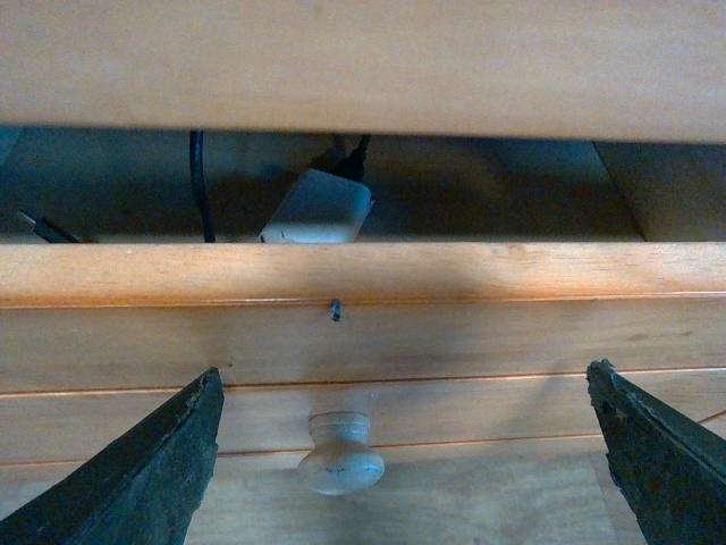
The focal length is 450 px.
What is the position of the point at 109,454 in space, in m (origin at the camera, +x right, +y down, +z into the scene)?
(-0.041, 0.028, 0.072)

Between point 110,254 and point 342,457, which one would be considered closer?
point 110,254

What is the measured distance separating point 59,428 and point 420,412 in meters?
0.096

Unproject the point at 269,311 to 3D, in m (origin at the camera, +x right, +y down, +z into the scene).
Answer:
(-0.016, 0.006, 0.078)

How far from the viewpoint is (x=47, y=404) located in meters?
0.104

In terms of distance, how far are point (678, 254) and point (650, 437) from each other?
0.035 m

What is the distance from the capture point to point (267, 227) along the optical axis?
0.632ft

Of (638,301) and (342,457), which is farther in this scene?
(342,457)

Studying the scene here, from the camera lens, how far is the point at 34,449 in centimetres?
13.0

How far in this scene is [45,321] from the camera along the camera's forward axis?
0.077 meters

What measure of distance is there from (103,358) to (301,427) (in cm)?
6.2

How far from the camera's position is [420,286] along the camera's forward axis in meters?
0.077

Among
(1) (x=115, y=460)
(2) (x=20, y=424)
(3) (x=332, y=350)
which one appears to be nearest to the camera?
(1) (x=115, y=460)

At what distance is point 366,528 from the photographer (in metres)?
0.405

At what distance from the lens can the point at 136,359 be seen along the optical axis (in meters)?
0.090

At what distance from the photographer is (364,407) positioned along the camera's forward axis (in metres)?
0.121

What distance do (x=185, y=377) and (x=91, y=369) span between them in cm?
1.8

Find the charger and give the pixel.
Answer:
[320,207]
